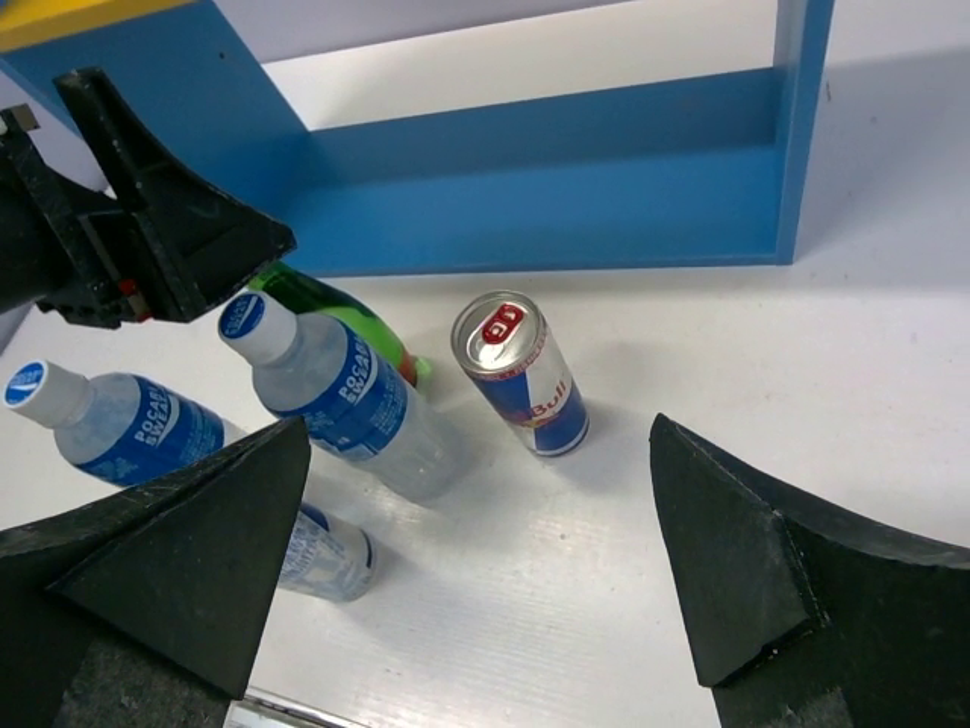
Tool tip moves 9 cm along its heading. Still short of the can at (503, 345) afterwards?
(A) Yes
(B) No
A
